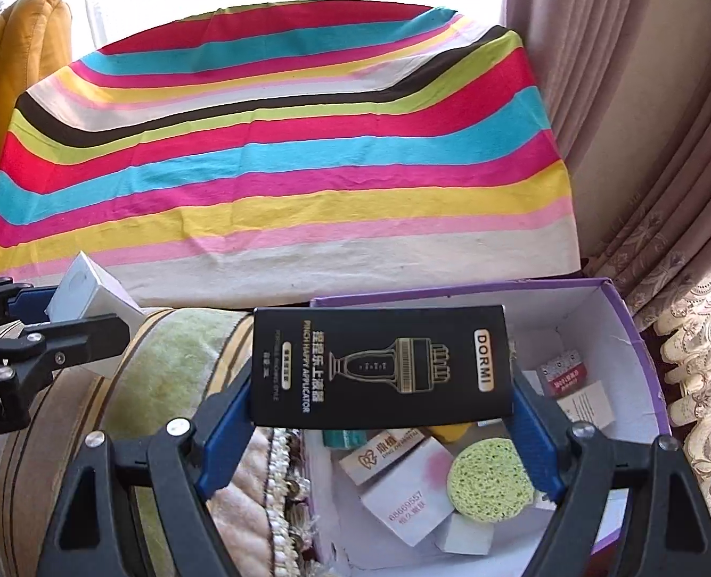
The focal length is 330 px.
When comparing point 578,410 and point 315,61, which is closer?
point 578,410

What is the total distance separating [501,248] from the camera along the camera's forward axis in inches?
11.52

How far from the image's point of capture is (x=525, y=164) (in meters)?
0.334

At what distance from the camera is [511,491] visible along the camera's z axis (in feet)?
0.714

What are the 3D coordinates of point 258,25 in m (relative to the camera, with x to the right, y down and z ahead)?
(-0.214, -0.531, 0.488)

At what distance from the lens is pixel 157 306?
0.250 metres

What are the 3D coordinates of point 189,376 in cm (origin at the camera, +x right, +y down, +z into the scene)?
(-9.5, 5.1, 16.5)

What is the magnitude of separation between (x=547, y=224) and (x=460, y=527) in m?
0.316

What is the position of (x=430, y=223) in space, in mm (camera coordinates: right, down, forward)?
(72, -63, 307)

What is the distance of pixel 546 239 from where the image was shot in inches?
11.75

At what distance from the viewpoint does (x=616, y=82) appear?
387 mm

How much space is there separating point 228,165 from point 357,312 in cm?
33.1

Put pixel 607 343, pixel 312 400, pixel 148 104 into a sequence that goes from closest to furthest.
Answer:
pixel 312 400 → pixel 607 343 → pixel 148 104

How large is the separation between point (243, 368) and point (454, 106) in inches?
17.40

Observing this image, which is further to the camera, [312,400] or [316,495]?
[316,495]

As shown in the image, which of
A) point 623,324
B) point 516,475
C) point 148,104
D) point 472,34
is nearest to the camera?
point 516,475

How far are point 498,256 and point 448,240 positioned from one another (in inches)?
1.97

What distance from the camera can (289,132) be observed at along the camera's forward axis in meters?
0.393

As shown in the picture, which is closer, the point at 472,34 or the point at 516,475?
the point at 516,475

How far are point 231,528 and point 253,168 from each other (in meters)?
0.340

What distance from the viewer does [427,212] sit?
12.41 inches

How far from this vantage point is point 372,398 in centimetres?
9.2
